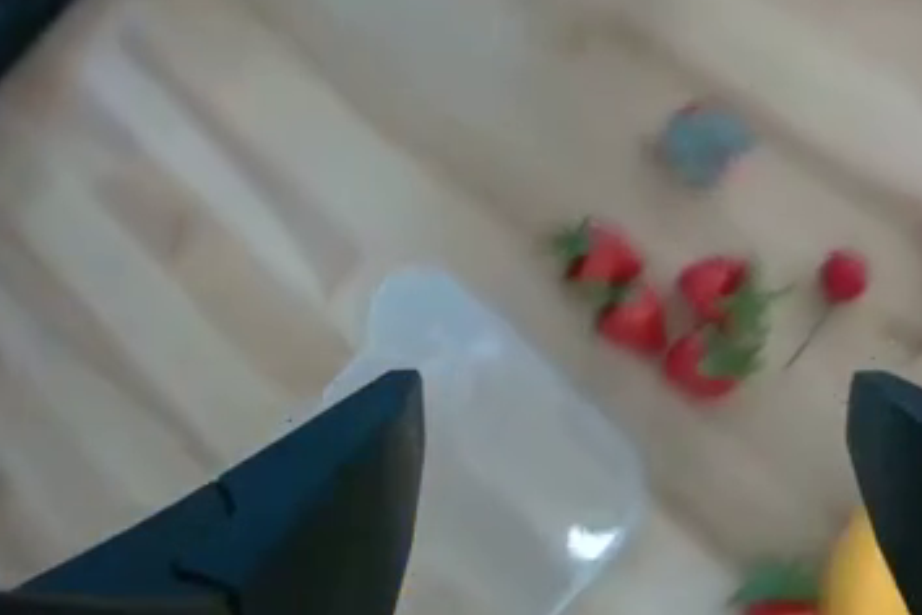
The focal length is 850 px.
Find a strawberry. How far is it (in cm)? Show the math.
Location: (631, 316)
Endpoints: (597, 319), (662, 319)
Apparent size = 662 − 597 = 65 px
Real size ≈ 2.9 cm
Depth = focal length × real size / apparent size = 850 × 2.9 / 65 = 37.9 cm
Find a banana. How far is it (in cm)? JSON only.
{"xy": [863, 608], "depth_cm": 31.9}
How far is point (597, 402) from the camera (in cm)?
39.3
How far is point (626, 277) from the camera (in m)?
0.39
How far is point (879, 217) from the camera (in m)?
0.39
